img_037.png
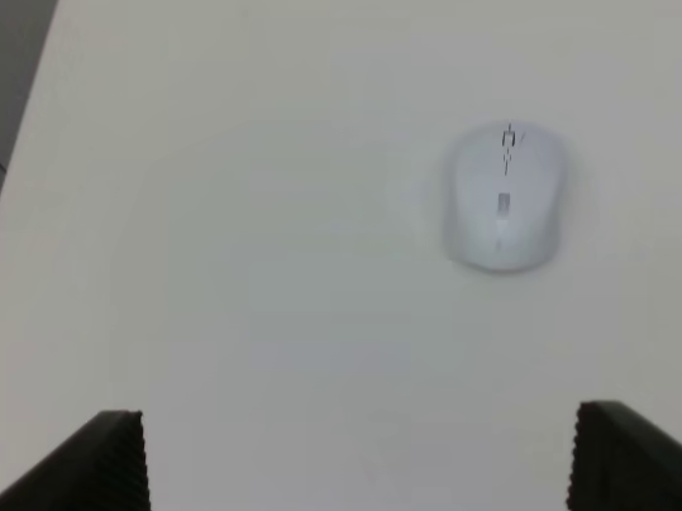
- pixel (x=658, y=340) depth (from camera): 15.8 inches.
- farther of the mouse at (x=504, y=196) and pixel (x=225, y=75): Pixel (x=225, y=75).
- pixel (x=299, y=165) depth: 19.1 inches.
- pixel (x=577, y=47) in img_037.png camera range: 20.1 inches.
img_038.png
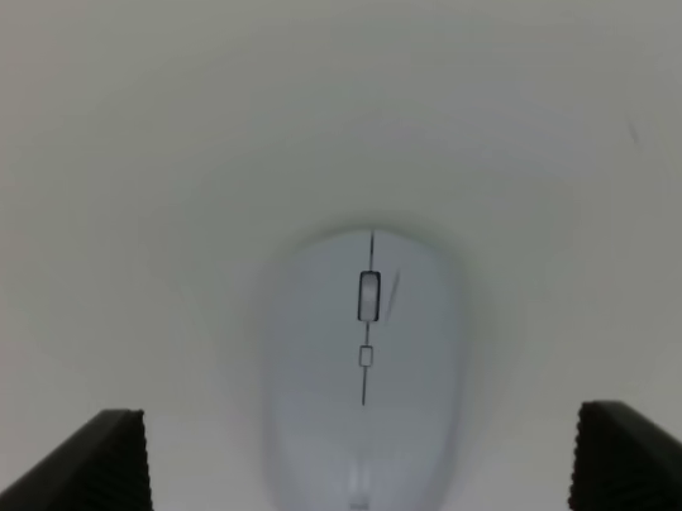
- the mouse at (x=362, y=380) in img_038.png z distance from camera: 10.0 inches.
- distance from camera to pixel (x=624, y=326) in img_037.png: 16.1 inches.
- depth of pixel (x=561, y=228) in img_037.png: 17.4 inches.
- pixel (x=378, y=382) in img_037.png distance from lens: 16.0 inches.
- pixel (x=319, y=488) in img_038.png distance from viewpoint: 10.0 inches.
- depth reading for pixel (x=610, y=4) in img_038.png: 10.6 inches.
